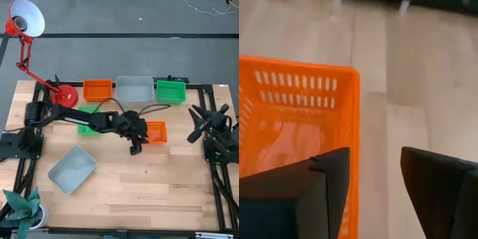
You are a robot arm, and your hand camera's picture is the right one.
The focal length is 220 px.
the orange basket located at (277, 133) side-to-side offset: 96 millimeters left.
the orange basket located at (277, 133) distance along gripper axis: 120 millimeters.
